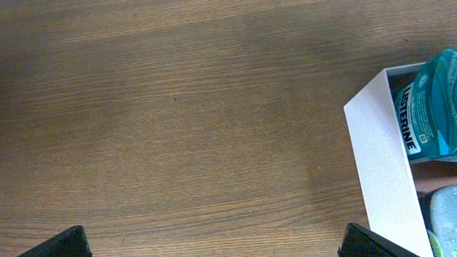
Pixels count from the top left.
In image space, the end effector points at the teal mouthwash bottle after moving up.
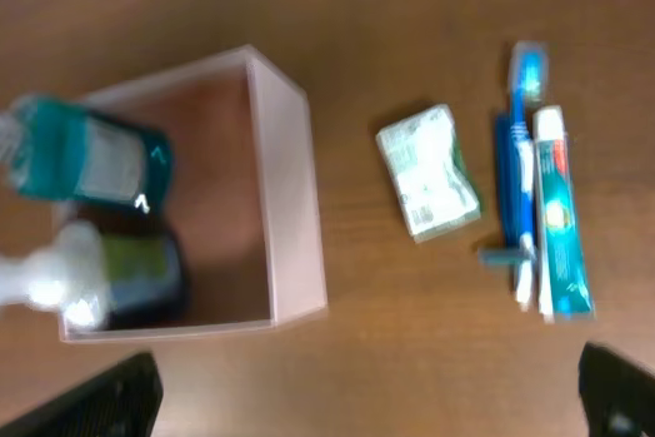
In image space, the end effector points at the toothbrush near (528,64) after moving up.
